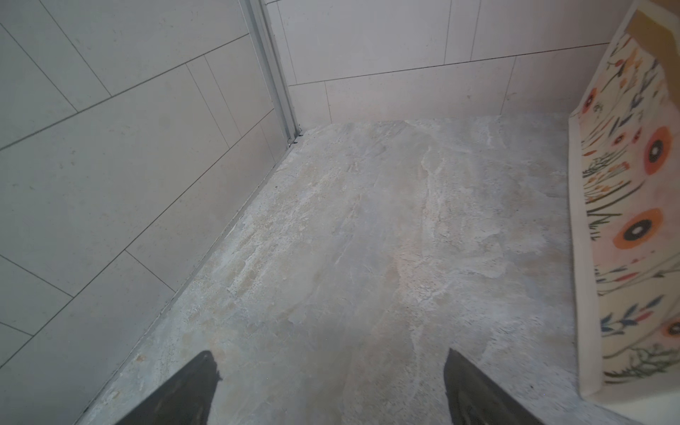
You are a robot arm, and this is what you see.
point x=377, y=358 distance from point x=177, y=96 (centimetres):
37.2
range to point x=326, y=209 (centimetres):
30.8
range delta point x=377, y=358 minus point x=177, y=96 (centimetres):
-13.4
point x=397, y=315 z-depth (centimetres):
19.8
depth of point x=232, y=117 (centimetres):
39.7
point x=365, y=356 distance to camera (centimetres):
18.2
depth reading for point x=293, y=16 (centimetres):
40.5
